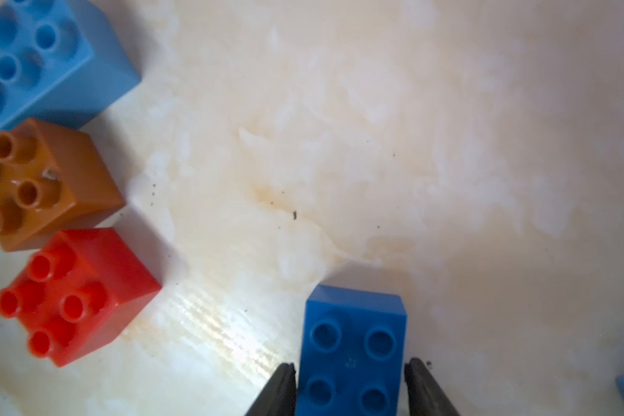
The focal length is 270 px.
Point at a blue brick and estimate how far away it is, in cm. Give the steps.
Pixel: (356, 321)
Endpoints: (299, 374), (400, 384)
Span in the image = √((400 − 299)² + (384 − 374)²) = 101 px
Actual span ≈ 3.2 cm
Distance from the camera = focal length × actual span ÷ span in the image = 270 × 3.2 ÷ 101 = 8.6 cm
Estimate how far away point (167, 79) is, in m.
0.110
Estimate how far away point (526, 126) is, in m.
0.102
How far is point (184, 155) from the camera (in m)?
0.110
